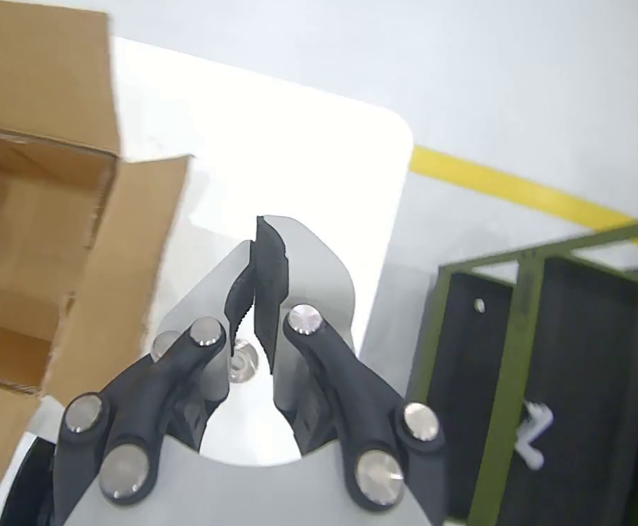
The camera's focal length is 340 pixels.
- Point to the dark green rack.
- (582, 334)
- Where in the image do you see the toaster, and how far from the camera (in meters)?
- I can't tell, because I don't see any toaster.
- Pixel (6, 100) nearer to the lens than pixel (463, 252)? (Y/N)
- Y
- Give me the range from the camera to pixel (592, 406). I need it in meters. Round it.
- 0.8m
